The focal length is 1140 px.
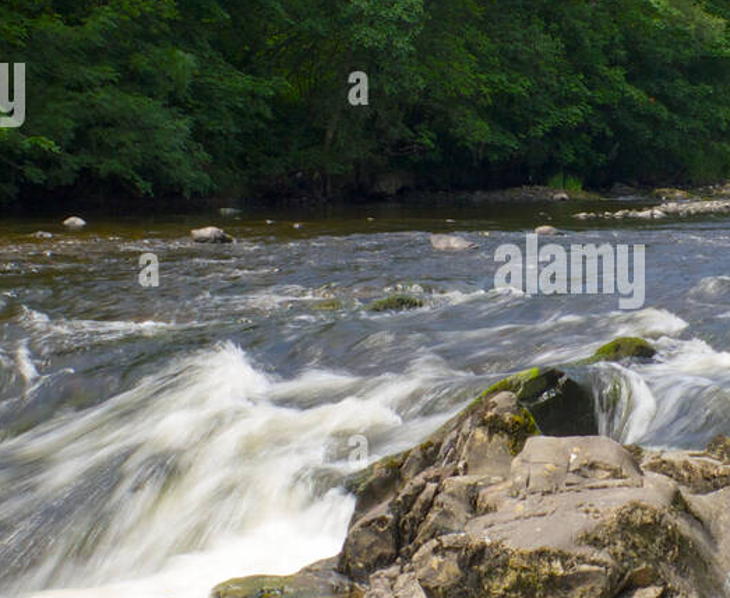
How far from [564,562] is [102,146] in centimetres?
2469

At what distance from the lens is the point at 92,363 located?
39.5 feet

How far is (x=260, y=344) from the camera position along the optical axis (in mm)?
12943

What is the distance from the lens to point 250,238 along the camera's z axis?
2485cm

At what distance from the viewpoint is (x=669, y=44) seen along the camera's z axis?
47.0 m

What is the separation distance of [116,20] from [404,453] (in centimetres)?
2301

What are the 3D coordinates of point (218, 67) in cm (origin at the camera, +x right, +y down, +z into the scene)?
(-386, -629, 3261)

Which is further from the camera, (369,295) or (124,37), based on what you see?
(124,37)

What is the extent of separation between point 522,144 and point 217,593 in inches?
1502

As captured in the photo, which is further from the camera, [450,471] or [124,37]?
[124,37]

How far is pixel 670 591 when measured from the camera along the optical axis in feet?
16.7

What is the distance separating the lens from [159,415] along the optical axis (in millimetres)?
10232

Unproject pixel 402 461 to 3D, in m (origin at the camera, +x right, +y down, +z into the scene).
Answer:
(0.25, 1.04, 7.34)

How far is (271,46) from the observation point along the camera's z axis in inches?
1432

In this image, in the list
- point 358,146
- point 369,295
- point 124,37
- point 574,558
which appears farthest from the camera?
point 358,146

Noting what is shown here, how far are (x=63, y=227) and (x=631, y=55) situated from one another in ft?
96.4

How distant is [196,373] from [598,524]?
22.0ft

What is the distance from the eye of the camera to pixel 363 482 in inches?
305

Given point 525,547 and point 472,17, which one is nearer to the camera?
point 525,547

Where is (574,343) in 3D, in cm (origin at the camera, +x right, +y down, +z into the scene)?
(236, 49, 1266)

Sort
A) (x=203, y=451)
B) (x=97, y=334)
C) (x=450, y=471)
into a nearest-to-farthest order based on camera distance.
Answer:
(x=450, y=471) → (x=203, y=451) → (x=97, y=334)

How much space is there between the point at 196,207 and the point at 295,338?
65.9 ft

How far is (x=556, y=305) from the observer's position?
50.6 ft
